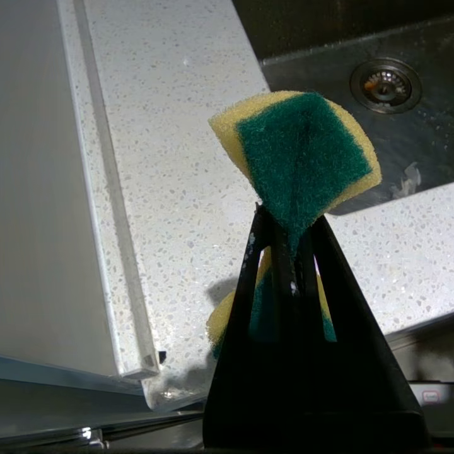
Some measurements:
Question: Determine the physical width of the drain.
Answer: 11.2 centimeters.

